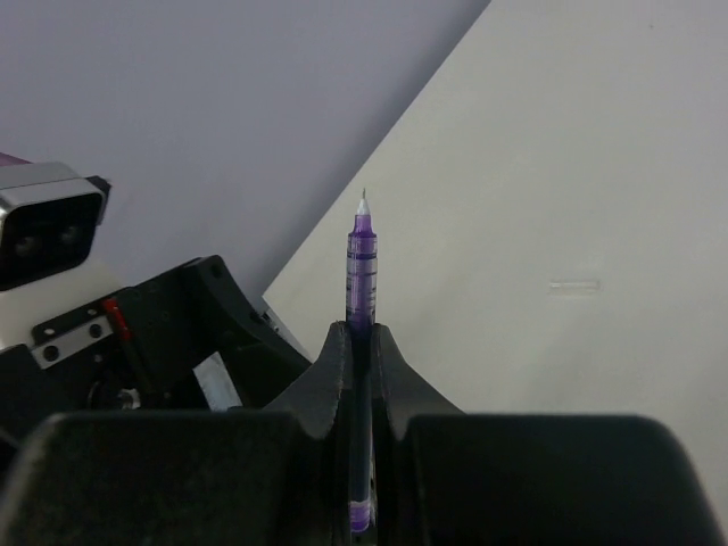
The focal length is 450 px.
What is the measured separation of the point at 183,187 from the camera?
22.27 inches

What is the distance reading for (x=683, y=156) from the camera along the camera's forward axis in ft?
1.256

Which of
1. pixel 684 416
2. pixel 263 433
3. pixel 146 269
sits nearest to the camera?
pixel 263 433

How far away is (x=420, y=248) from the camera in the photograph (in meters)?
0.515

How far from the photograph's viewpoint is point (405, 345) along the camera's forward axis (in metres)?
0.467

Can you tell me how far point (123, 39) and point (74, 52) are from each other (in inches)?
1.94

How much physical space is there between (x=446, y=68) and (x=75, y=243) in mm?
590

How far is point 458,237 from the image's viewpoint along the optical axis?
489 millimetres

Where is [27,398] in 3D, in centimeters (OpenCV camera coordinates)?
(-11.0, 3.9, 14.2)

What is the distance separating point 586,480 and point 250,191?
0.628 metres

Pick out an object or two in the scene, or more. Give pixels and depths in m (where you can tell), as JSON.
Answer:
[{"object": "clear cap", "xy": [573, 284]}, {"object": "dark purple pen", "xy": [362, 267], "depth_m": 0.137}]

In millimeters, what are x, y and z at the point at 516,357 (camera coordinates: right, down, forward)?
(130, 70, 390)

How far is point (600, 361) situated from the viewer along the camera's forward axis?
34.9 cm

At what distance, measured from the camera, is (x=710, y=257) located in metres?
0.336

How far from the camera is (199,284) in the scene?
0.224m

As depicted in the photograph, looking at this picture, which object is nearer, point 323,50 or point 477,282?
point 477,282

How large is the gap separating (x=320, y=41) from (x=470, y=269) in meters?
0.363

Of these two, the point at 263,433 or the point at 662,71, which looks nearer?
the point at 263,433
